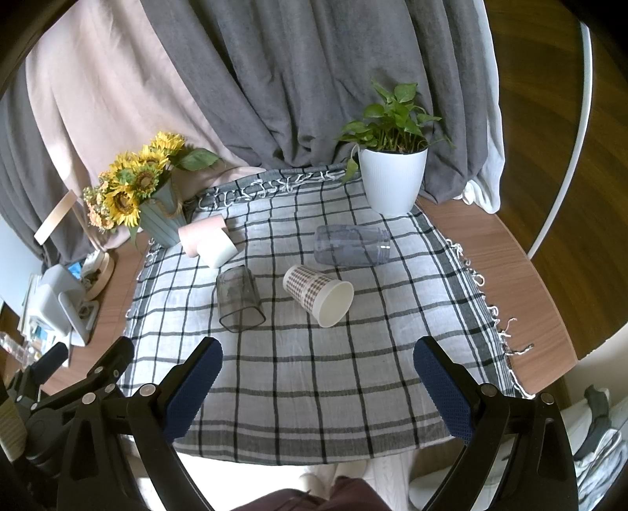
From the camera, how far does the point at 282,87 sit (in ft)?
1.354

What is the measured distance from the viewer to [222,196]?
23.80 inches

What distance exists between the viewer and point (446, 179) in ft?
1.527

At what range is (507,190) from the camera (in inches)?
15.56

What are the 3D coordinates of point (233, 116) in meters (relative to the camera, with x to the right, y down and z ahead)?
(-0.187, -0.343, 0.437)

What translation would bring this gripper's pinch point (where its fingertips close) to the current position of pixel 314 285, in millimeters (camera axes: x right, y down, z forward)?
(-5, -16, 202)

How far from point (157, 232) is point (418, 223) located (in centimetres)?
60.2

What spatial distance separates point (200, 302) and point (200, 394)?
0.377m

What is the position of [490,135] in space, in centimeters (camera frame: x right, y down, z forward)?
(38.1, -29.6, 37.1)

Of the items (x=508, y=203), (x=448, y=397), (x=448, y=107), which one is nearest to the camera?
(x=448, y=397)

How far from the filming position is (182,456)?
0.791 feet

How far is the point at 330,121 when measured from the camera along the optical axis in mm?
460

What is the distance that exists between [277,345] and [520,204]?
554 millimetres

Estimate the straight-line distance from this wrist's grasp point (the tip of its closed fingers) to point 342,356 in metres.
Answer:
0.215

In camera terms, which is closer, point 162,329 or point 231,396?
point 231,396

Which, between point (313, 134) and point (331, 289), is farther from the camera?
point (313, 134)

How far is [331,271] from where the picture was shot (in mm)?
425

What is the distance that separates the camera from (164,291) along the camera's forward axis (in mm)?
448

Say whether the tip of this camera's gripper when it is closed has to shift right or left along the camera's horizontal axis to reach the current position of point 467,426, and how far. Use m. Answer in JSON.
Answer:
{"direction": "right", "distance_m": 0.048}

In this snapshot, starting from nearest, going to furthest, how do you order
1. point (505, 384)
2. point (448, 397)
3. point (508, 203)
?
1. point (448, 397)
2. point (505, 384)
3. point (508, 203)

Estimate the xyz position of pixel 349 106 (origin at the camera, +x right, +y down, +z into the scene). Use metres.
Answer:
(0.077, -0.399, 0.490)

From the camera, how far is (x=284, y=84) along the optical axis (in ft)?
1.334

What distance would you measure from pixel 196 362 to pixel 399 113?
0.405m

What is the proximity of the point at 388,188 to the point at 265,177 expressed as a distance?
329 mm

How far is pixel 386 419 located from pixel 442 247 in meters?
0.315

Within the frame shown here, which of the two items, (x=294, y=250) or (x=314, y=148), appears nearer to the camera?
(x=294, y=250)

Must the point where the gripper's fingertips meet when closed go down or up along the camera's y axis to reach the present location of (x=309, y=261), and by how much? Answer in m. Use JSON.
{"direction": "up", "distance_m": 0.051}
